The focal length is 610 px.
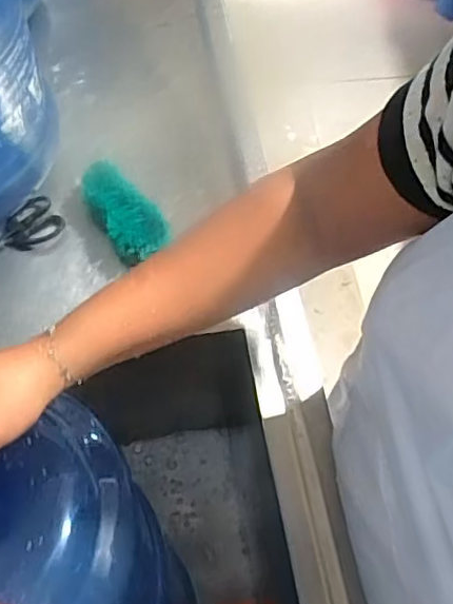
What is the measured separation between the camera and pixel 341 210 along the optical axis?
425 mm

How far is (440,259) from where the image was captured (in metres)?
0.300

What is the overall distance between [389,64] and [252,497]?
69.19 inches

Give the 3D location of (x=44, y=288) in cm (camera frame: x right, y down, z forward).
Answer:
(-17.5, -1.4, 58.5)

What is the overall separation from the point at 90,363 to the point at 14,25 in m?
0.297

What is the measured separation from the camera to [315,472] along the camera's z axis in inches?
20.79

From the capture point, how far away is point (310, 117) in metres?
2.036

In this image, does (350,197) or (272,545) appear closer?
(350,197)

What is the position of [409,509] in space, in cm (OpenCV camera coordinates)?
(9.1, 10.3, 31.4)

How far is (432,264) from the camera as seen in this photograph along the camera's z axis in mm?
306

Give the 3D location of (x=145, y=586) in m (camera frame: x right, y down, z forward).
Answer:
(-0.085, 0.296, 0.664)

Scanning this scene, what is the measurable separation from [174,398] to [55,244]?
33.3 centimetres

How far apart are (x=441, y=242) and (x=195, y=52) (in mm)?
561

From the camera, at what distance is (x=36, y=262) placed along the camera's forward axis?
601 millimetres

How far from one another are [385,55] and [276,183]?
73.54 inches

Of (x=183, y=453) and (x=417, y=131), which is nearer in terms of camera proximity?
(x=417, y=131)

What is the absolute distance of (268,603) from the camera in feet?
2.583

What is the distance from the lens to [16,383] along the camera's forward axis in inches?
14.61

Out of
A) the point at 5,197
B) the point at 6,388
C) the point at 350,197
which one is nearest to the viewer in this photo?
the point at 6,388

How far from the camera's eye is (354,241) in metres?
0.437

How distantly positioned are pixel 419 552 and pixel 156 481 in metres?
0.603

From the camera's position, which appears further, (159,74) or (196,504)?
(196,504)

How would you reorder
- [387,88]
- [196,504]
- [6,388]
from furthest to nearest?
[387,88] → [196,504] → [6,388]
